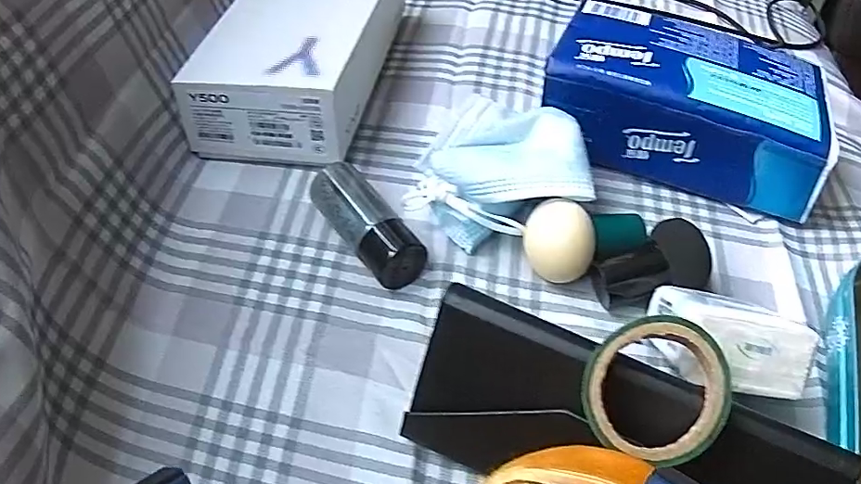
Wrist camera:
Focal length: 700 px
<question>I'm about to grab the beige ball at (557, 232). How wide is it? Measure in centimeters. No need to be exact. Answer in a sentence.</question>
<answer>Side to side, the width of the beige ball at (557, 232) is about 3 centimeters.</answer>
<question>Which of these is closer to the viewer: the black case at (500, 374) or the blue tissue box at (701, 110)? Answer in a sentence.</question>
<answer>In this photo, of the black case at (500, 374) and the blue tissue box at (701, 110), the one closer to the camera is the black case.</answer>
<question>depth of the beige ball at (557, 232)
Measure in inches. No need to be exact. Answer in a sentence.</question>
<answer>The beige ball at (557, 232) appears at a camera distance of 12 inches.</answer>
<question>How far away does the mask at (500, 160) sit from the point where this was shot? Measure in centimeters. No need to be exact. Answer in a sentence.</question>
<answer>The mask at (500, 160) appears at a camera distance of 31 centimeters.</answer>
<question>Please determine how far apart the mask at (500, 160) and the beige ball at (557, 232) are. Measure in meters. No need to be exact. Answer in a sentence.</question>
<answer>The real-world distance between the mask at (500, 160) and the beige ball at (557, 232) is approximately 0.04 meters.</answer>
